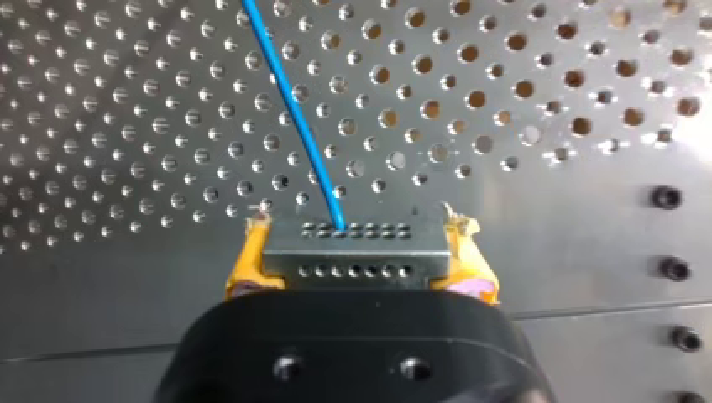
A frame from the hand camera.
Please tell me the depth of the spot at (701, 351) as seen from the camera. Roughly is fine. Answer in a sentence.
The camera's distance to the spot at (701, 351) comes out to 0.21 metres.
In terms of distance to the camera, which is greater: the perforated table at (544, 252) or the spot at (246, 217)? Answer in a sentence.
Comparing the perforated table at (544, 252) with the spot at (246, 217), the object at greater depth is the spot at (246, 217).
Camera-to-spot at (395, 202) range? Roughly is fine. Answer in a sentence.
The camera's distance to the spot at (395, 202) comes out to 0.24 metres.
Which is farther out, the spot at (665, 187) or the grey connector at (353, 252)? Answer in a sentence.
Of the spot at (665, 187) and the grey connector at (353, 252), the one farther from the camera is the spot at (665, 187).
